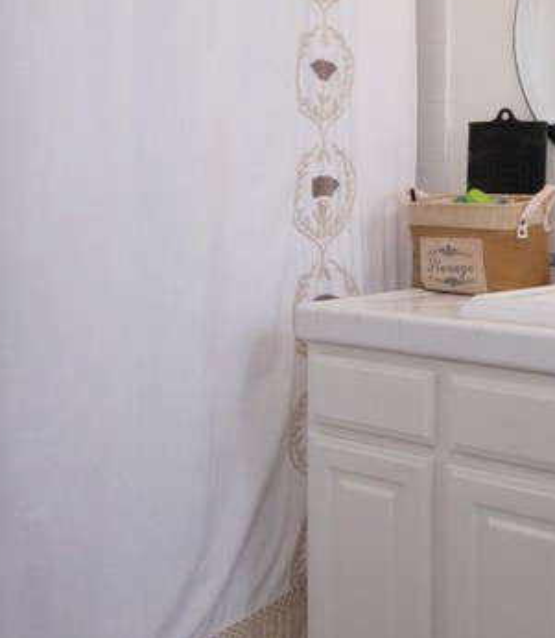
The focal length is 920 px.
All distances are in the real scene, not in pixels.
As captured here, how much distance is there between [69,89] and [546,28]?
1.11 m

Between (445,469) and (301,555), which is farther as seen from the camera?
(301,555)

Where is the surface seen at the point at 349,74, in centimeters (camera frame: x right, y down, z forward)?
(16, -53, 201)

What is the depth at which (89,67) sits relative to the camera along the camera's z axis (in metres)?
1.50

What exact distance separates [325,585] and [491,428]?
50cm

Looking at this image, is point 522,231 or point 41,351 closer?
point 41,351

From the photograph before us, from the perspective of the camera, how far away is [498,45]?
6.94 ft

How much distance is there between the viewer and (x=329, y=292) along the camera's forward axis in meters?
1.99

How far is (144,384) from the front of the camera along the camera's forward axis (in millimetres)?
1633

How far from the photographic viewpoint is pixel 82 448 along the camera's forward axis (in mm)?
1537

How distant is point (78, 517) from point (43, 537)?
0.07 metres

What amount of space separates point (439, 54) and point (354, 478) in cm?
110

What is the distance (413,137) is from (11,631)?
138cm

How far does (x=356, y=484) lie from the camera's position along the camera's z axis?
1.69 meters

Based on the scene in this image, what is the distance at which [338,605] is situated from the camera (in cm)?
175

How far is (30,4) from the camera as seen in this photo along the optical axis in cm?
141

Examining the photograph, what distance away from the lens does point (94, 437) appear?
156cm

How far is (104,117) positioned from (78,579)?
754 mm

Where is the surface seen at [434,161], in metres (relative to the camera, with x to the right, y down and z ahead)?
(0.39, -0.39, 2.25)

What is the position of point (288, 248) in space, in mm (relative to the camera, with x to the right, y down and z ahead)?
(24, -146, 1898)

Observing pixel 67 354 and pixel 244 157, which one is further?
pixel 244 157
